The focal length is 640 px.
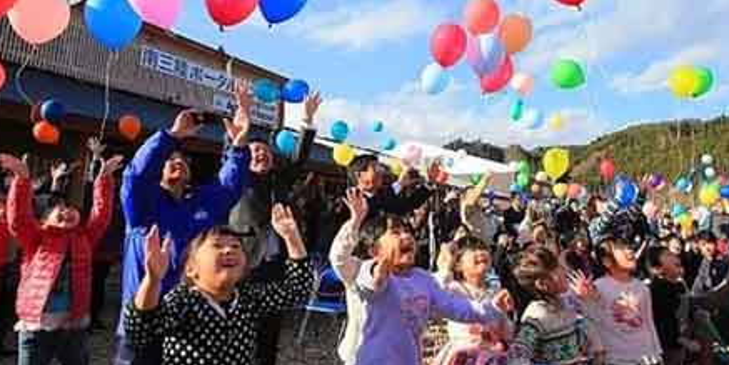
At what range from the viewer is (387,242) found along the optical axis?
120 inches

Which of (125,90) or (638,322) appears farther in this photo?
(125,90)

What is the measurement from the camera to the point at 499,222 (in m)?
10.6

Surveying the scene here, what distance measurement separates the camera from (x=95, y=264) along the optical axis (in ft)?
23.0

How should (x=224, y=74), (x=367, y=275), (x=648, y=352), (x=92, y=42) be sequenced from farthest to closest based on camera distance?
(x=224, y=74), (x=92, y=42), (x=648, y=352), (x=367, y=275)

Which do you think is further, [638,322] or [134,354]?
[638,322]

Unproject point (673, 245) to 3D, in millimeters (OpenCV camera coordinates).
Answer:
(3945, 810, 8034)

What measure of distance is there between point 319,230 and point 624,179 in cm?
755

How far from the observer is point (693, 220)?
16.3 m

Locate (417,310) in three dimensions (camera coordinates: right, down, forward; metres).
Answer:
(0.25, 0.60, 2.97)

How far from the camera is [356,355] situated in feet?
9.47

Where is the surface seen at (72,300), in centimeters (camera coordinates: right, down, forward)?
(-155, 63, 349)

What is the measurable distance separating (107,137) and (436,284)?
7.39 m

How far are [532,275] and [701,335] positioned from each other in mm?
2199

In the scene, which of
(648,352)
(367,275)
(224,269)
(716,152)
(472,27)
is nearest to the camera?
(224,269)

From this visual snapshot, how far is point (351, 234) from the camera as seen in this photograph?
280 cm

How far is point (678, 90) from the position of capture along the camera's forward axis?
751cm

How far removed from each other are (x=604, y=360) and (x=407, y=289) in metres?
1.34

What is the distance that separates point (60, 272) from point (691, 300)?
437 centimetres

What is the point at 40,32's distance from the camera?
5323 millimetres

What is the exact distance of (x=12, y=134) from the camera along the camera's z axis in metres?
8.30

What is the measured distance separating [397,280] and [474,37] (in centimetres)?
451

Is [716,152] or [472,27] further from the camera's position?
[716,152]
